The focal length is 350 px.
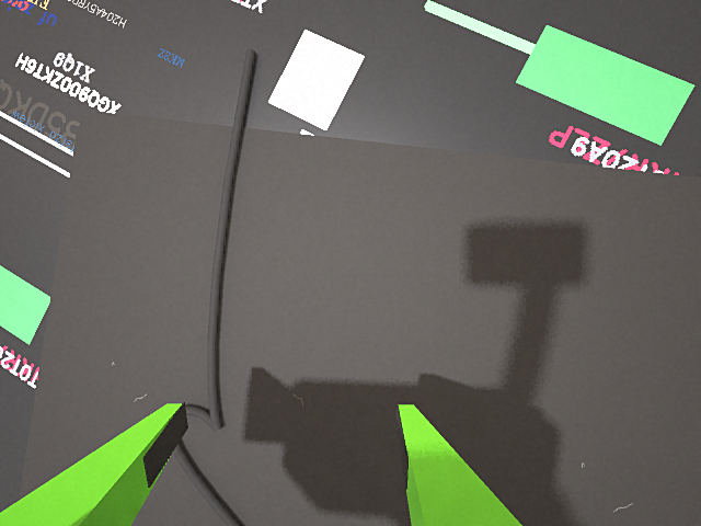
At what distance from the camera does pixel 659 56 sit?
0.571ft

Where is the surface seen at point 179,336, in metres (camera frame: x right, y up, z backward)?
(-0.099, -0.043, -0.204)

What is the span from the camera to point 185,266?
205 mm

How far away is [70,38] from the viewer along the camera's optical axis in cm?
21.8

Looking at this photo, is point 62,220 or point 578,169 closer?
point 578,169

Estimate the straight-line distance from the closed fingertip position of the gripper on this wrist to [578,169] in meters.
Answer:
0.180

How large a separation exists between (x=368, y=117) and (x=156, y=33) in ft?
0.458

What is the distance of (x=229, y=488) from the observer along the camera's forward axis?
0.198 meters

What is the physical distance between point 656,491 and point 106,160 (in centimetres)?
34.3

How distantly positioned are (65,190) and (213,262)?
0.350ft

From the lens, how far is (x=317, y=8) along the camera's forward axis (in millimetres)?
198

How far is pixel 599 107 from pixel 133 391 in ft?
0.975

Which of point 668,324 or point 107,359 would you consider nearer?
point 668,324

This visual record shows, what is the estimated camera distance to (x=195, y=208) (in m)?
0.205

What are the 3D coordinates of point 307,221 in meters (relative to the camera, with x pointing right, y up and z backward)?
(-0.024, 0.023, -0.196)

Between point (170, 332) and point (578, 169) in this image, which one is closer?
point (578, 169)

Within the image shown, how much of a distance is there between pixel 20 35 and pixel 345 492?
13.33 inches

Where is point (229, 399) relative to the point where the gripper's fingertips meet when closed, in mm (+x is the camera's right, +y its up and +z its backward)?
(-44, -15, -56)

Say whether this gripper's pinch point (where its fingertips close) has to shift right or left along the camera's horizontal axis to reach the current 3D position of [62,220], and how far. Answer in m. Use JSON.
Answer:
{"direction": "left", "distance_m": 0.152}

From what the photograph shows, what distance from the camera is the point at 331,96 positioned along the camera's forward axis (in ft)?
0.642

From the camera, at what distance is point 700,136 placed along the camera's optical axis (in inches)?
6.74

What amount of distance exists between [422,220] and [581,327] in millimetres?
95

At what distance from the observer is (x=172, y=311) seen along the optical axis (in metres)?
0.205

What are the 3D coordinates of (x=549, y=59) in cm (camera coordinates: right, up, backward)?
(10.2, 10.4, -18.1)
